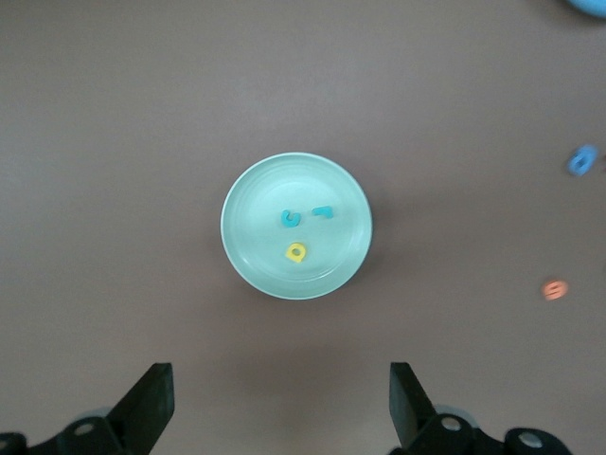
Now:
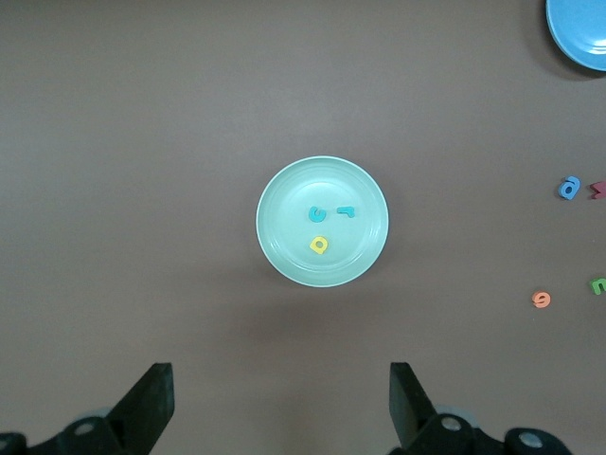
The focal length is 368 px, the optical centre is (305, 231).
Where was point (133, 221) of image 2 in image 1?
[89, 244]
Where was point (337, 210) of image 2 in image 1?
[313, 212]
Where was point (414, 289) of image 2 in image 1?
[408, 291]
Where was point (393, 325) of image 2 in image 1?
[388, 331]
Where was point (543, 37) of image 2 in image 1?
out of view
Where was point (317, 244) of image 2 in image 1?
[294, 251]
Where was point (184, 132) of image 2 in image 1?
[130, 139]
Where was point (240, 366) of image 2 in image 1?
[226, 387]
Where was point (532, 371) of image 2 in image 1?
[548, 367]
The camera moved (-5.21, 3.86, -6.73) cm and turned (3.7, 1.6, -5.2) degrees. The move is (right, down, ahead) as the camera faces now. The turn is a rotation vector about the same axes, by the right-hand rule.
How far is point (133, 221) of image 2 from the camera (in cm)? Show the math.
Same point in image 1: (89, 244)
Lens distortion: small
With the camera's turn undone = (89, 244) rotated by (-3.7, -1.6, 5.2) degrees = (73, 248)
Disparity in x = 73 − 133 = -60 px
Pixels from centre = 73 − 305 = -232 px
Depth = (focal length × move right − pixels from centre × move ahead) / disparity = (368 × (-5.21) − (-232) × (-6.73)) / (-60) = (-1917.28 − 1561.36) / (-60) = -3478.64 / (-60) = 58.0 cm
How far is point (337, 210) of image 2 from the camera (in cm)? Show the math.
Same point in image 1: (313, 212)
Lens distortion: small
With the camera's turn undone = (313, 212) rotated by (-3.7, -1.6, 5.2) degrees = (303, 236)
Disparity in x = 303 − 337 = -34 px
Pixels from centre = 303 − 305 = -2 px
Depth = (focal length × move right − pixels from centre × move ahead) / disparity = (368 × (-5.21) − (-2) × (-6.73)) / (-34) = (-1917.28 − 13.46) / (-34) = -1930.74 / (-34) = 56.8 cm
